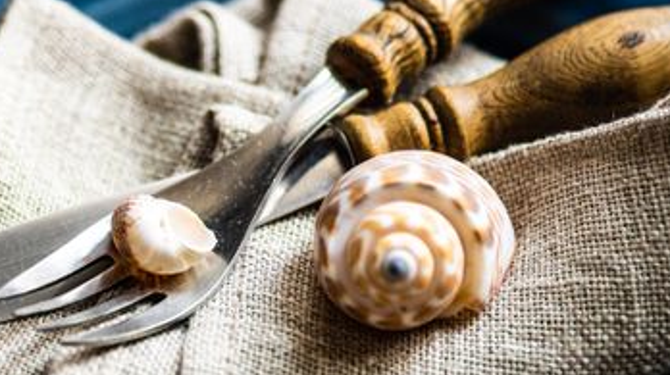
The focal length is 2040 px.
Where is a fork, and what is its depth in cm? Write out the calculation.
Pixel: (212, 204)
Opposite edges: (39, 327), (362, 93)
Size in the image = sqrt((362 - 39)**2 + (327 - 93)**2) = 399 px
Actual size ~ 8.5 cm
Distance from the camera = focal length * actual size / size in the image = 2040 * 8.5 / 399 = 43.5 cm
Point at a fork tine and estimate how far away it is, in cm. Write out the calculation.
Pixel: (137, 324)
Opposite edges: (62, 343), (201, 302)
Size in the image = sqrt((201 - 62)**2 + (343 - 302)**2) = 145 px
Actual size ~ 2.9 cm
Distance from the camera = focal length * actual size / size in the image = 2040 * 2.9 / 145 = 40.8 cm
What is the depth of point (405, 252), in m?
0.399
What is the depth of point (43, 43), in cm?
48.0
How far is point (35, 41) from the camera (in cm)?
48.0
